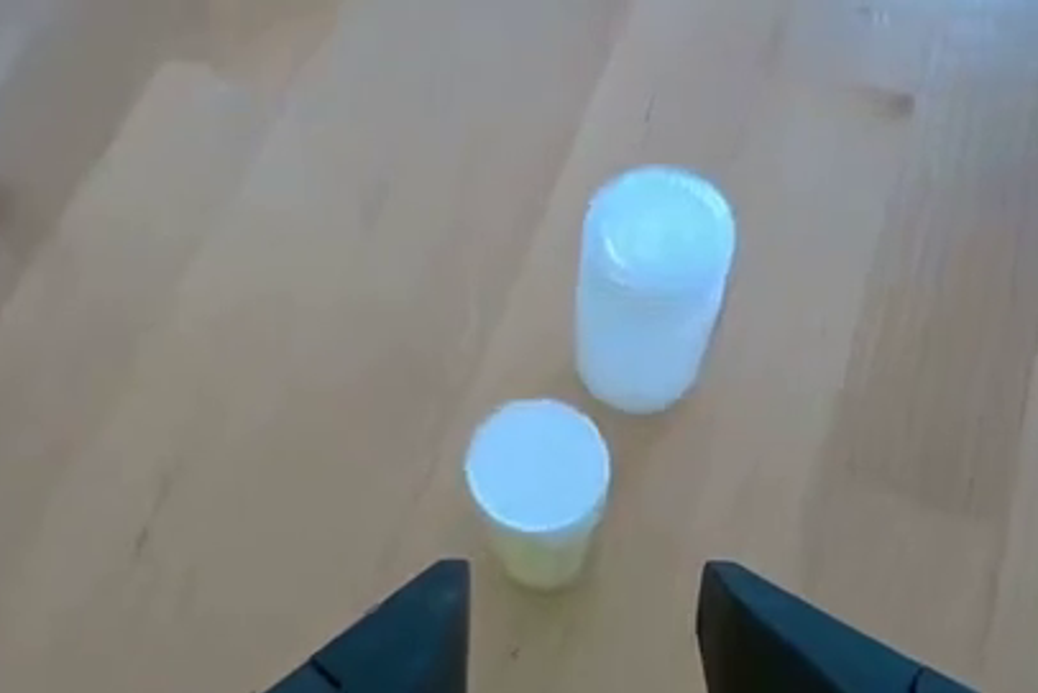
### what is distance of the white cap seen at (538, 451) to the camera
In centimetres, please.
Looks like 15.4 cm.

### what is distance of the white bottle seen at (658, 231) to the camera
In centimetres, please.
Looks like 16.9 cm.

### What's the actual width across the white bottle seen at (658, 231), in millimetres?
About 31 mm.

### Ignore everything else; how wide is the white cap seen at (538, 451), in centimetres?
It's about 2.7 cm across.

